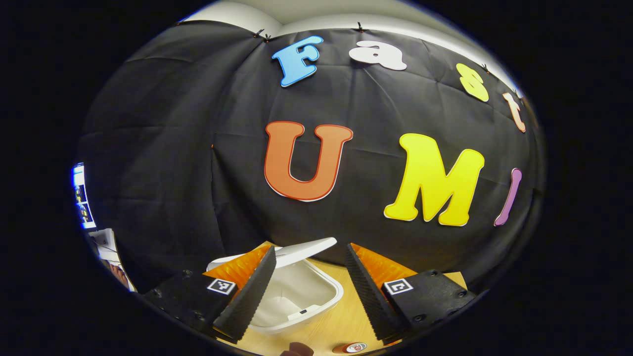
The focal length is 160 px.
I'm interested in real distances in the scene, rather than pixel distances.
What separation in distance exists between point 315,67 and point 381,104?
0.973ft

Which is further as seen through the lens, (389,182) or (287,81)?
(287,81)

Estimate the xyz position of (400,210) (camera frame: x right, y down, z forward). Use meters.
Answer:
(0.243, 0.092, 0.397)

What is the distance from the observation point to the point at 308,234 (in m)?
0.503

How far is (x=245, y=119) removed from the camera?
0.533 m

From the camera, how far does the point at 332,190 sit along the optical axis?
0.460 metres

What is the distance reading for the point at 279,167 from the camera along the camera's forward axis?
20.00 inches

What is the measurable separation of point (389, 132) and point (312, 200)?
0.324 m

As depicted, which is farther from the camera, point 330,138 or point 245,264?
point 330,138

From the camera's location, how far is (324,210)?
1.554ft

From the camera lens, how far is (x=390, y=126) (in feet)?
1.273

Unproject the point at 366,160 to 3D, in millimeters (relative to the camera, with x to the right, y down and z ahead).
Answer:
(142, -68, 421)

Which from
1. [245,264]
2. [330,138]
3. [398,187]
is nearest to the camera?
[245,264]

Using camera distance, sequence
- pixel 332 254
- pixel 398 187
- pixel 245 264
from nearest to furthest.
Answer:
1. pixel 245 264
2. pixel 398 187
3. pixel 332 254

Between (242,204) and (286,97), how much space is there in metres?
0.496

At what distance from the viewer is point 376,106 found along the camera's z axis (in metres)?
0.395

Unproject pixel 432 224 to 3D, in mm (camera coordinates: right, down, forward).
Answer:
(354, 145, 366)

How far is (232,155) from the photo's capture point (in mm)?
552

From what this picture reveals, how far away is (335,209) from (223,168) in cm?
47.7

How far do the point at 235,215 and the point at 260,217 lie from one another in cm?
14.5

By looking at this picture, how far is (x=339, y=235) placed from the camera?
0.467 meters

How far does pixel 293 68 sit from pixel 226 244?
944 mm
